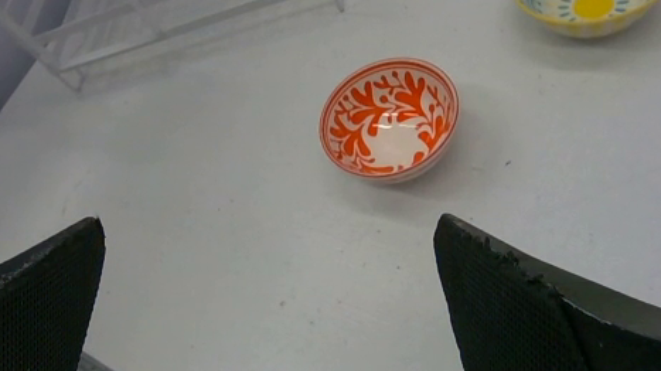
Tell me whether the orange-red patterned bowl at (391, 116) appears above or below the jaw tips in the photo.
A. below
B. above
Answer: B
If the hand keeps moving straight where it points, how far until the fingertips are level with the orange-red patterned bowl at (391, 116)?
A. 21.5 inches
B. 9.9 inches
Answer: B
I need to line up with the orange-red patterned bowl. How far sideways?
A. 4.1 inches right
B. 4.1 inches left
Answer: A
